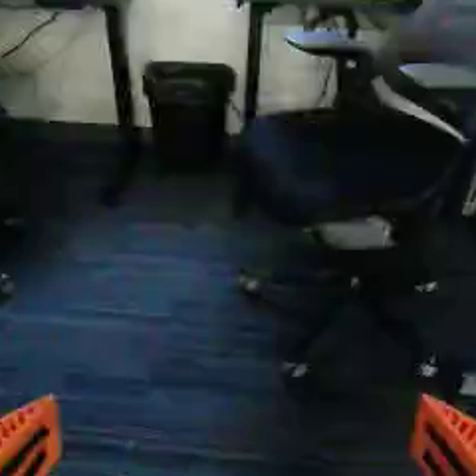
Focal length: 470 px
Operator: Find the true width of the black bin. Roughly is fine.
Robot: approximately 0.3 meters
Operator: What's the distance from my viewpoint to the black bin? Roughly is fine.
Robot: approximately 1.9 meters
